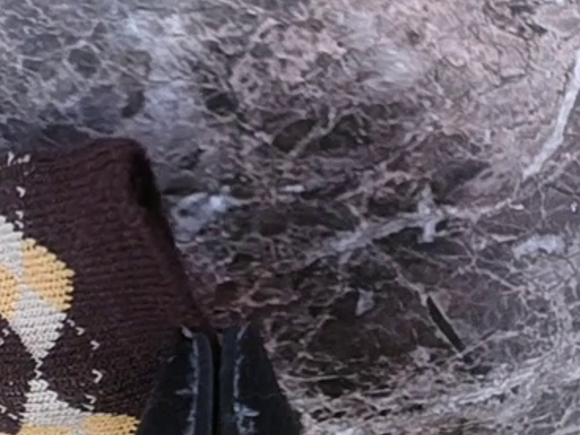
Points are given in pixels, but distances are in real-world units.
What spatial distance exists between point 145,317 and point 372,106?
75mm

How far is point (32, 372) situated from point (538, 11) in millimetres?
164

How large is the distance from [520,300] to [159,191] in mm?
97

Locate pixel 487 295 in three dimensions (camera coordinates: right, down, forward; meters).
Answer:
(0.050, 0.020, 0.131)

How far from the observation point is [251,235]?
5.25 inches

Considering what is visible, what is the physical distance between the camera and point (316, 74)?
0.14 m

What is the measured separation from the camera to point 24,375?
0.12 m

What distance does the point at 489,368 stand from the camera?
130mm

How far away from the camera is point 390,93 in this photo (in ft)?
0.44

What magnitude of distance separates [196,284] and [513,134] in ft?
0.30

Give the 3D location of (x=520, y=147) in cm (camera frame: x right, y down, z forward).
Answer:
(6.1, -1.7, 13.3)

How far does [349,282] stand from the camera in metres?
0.13

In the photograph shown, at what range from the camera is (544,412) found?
129 millimetres

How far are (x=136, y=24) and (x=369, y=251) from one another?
0.09 meters

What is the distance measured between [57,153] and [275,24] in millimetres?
65

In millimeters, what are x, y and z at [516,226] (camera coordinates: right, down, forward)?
(59, 3, 132)

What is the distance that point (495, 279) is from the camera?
13.2 cm

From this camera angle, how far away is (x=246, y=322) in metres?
0.13
